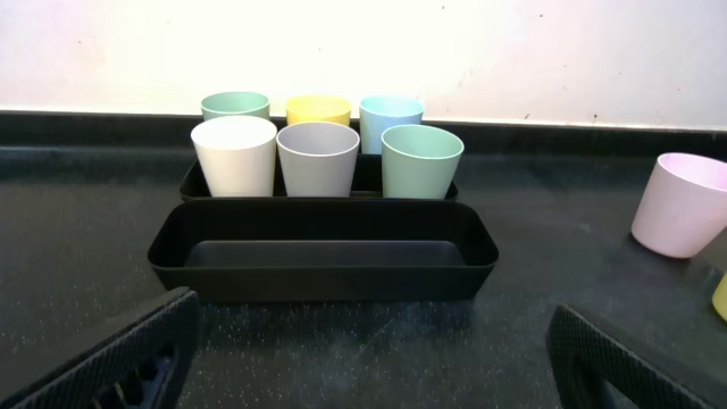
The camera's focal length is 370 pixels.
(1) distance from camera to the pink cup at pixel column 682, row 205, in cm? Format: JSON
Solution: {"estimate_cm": 32.5}
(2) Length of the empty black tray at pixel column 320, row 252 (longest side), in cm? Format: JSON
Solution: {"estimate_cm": 26.2}
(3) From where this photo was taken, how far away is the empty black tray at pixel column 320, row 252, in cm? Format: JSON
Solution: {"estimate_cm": 33.3}
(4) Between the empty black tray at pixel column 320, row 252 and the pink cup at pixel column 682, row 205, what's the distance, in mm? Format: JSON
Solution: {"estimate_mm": 325}
